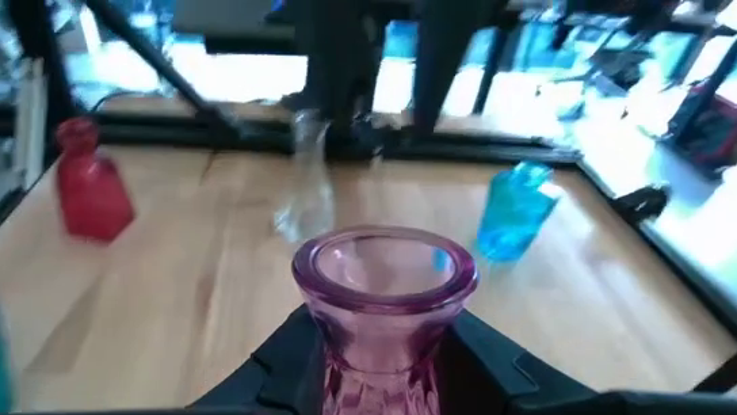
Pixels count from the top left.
If a photographer sorted just the red vase at [91, 190] and the pink vase at [386, 280] into near and far layers, would the pink vase at [386, 280] go in the foreground or the background?
A. the foreground
B. the background
Answer: A
Suppose the image were accidentally flipped horizontally. Would the red vase at [91, 190] then show up to the left or right of the pink vase at [386, 280]?
A. right
B. left
Answer: A
To bring the pink vase at [386, 280] horizontally closer to the red vase at [91, 190], is moving it leftward in the image the wrong way?
A. no
B. yes
Answer: A
A scanner reads this picture one horizontal line at a time, beginning with the bottom line. Which of the pink vase at [386, 280] or the red vase at [91, 190] does it reach first?
A. the pink vase
B. the red vase
Answer: A
Towing the red vase at [91, 190] and the pink vase at [386, 280] away from the lens together, is the red vase at [91, 190] the trailing one?
A. yes
B. no
Answer: B
